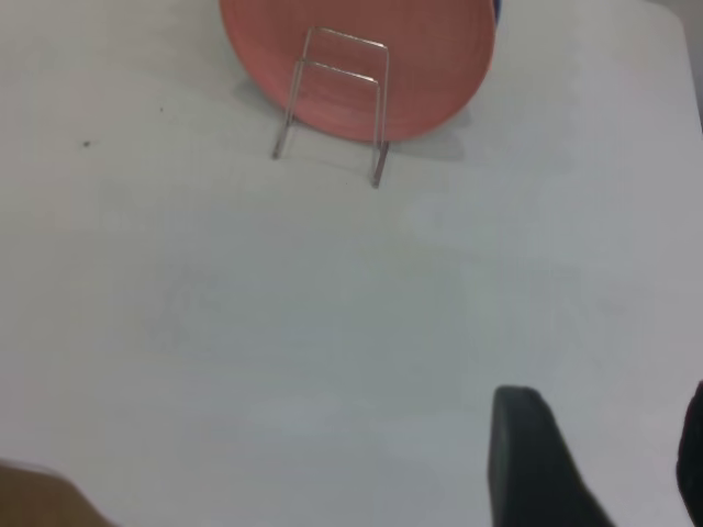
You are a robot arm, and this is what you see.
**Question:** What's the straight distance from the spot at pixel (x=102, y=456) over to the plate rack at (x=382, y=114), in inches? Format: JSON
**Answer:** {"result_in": 13.1}

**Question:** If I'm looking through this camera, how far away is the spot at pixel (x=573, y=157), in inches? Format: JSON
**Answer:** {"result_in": 23.1}

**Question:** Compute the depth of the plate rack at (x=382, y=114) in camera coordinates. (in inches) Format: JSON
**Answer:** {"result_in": 21.7}

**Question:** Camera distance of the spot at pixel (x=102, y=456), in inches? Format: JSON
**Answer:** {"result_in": 16.3}

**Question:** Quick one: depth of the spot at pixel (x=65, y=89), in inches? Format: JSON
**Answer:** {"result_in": 22.3}

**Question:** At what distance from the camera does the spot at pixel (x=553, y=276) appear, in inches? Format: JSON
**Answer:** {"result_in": 20.4}

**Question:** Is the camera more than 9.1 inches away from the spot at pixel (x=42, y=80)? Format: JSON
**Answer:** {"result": true}

